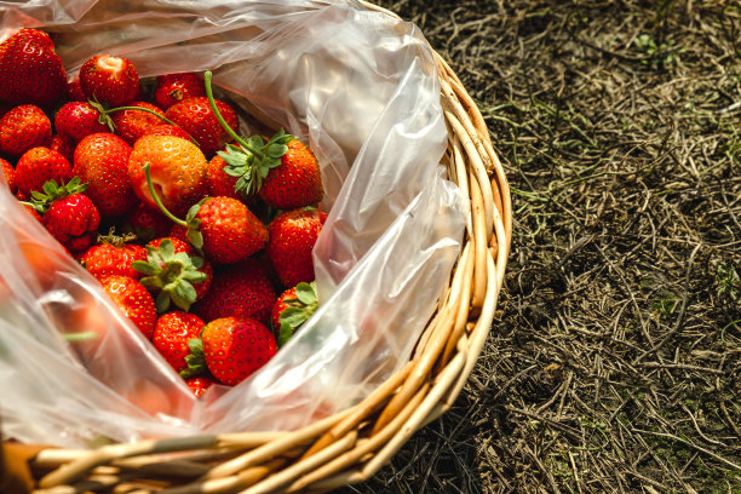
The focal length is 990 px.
1. What's the depth to the strawberry stem seen at (224, 122)? Measure in centimetres. Answer in JSON.
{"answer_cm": 40.6}
2. Range to the strawberry seen at (233, 348)? Measure in centimetres. Answer in JSON.
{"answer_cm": 37.4}
3. Depth reading at the green leafy top seen at (171, 275)? Measure in centimetres. Answer in JSON.
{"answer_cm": 39.7}
4. Which is farther from the spot the photo was taken from, the point at (302, 379) or the point at (254, 158)? Answer in JSON.
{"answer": "point at (254, 158)"}
